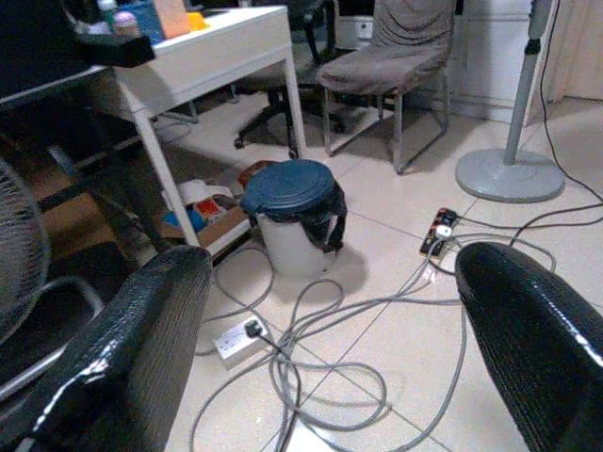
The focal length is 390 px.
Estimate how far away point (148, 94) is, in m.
0.872
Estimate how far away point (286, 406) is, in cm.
86.9
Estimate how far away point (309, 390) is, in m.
0.890
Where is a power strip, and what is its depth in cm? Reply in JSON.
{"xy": [236, 346], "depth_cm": 97.6}
